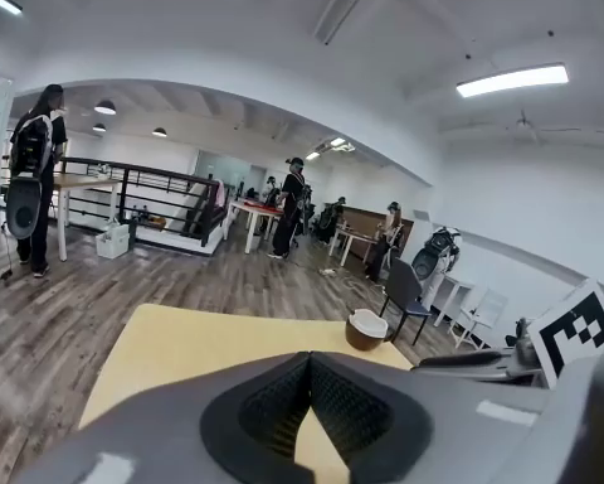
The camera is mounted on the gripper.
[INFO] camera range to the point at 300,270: 3.1 m
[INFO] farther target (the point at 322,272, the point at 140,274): the point at 322,272
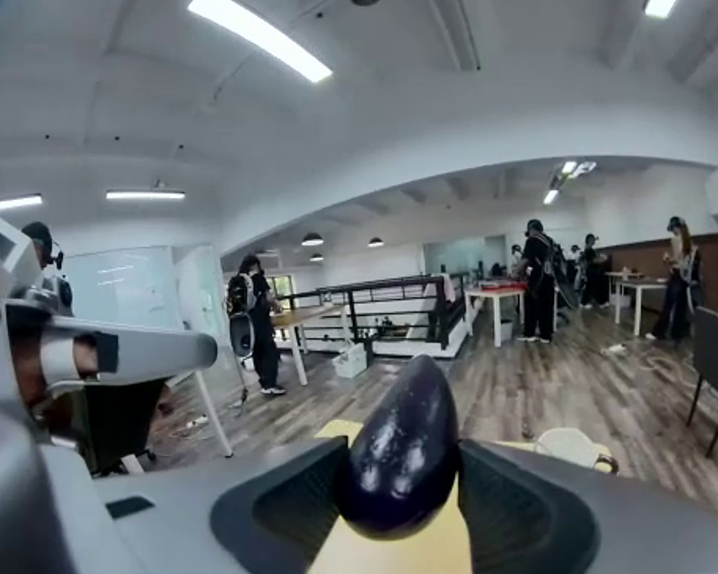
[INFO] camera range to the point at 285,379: 3.0 m
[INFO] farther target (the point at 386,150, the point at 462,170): the point at 386,150
